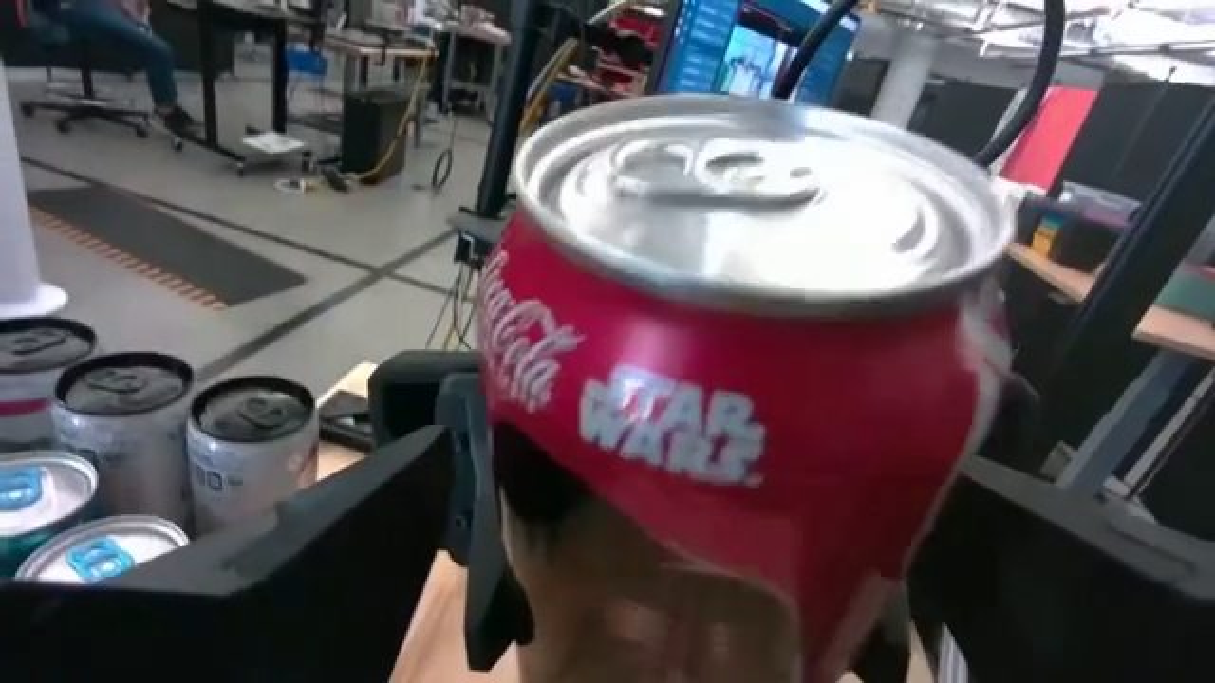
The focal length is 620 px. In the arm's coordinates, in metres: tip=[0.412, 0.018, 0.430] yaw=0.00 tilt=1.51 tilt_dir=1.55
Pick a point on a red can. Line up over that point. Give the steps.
Red can: at (745, 348)
Spot straight below the gripper: (669, 454)
Offset right in the image: about -0.005 m, after correcting for the viewing angle (in raw pixels, the point is right of the landing spot)
Offset up in the image: about -0.034 m, after correcting for the viewing angle (in raw pixels, the point is above the landing spot)
Image right, in the arm's axes = (cos(yaw), sin(yaw)) = (cos(0.00), sin(0.00)) = (1.000, 0.000)
Image up, in the arm's axes = (-sin(yaw), cos(yaw)) = (0.000, 1.000)
Move = offset right * image right + offset up * image up = -0.005 * (1.000, 0.000) + (-0.034) * (0.000, 1.000) = (-0.005, -0.034) m
Target = tip + move = (0.412, 0.018) + (-0.005, -0.034) = (0.407, -0.016) m
Length of the move = sqrt((-0.005)^2 + (-0.034)^2) = 0.034 m
Lined up already (within 0.02 m)? 0.034 >= 0.02, so no
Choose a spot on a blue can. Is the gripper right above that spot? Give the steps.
Blue can: at (48, 477)
Spot straight below the gripper: (669, 454)
Offset right in the image: about -0.221 m
Offset up in the image: about 0.122 m, after correcting for the viewing angle (in raw pixels, the point is below the landing spot)
Image right, in the arm's axes = (cos(yaw), sin(yaw)) = (cos(0.00), sin(0.00)) = (1.000, 0.000)
Image up, in the arm's axes = (-sin(yaw), cos(yaw)) = (0.000, 1.000)
Move = offset right * image right + offset up * image up = -0.221 * (1.000, 0.000) + 0.122 * (0.000, 1.000) = (-0.221, 0.122) m
Target = tip + move = (0.412, 0.018) + (-0.221, 0.122) = (0.191, 0.140) m
Length of the move = sqrt((-0.221)^2 + 0.122^2) = 0.252 m
Lined up (within 0.02 m)? 0.252 >= 0.02, so no
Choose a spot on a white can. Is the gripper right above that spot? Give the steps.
White can: at (44, 342)
Spot straight below the gripper: (669, 454)
Offset right in the image: about -0.270 m
Offset up in the image: about 0.184 m
Image right, in the arm's axes = (cos(yaw), sin(yaw)) = (cos(0.00), sin(0.00)) = (1.000, 0.000)
Image up, in the arm's axes = (-sin(yaw), cos(yaw)) = (0.000, 1.000)
Move = offset right * image right + offset up * image up = -0.270 * (1.000, 0.000) + 0.184 * (0.000, 1.000) = (-0.270, 0.184) m
Target = tip + move = (0.412, 0.018) + (-0.270, 0.184) = (0.142, 0.202) m
Length of the move = sqrt((-0.270)^2 + 0.184^2) = 0.327 m
Lined up (within 0.02 m)? 0.327 >= 0.02, so no
